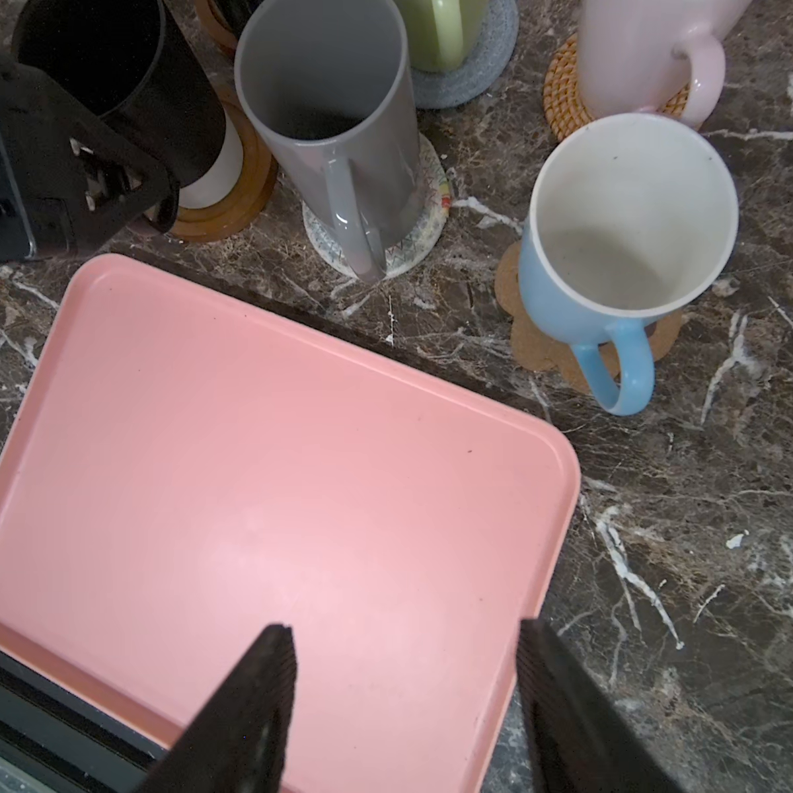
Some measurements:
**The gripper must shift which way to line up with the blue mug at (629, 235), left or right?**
right

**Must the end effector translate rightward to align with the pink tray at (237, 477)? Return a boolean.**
false

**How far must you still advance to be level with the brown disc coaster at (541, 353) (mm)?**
206 millimeters

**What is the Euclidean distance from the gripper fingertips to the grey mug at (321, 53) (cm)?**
26.8 centimeters

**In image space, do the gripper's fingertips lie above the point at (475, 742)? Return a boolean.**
true

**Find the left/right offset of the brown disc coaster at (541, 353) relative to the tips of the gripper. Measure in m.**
0.086 meters to the right

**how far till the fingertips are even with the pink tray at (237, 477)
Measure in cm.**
18.8 centimeters

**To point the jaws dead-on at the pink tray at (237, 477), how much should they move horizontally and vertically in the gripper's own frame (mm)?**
118 millimeters to the left, then 98 millimeters down

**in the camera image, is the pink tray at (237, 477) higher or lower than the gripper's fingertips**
higher

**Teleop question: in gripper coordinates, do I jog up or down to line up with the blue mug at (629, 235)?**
up

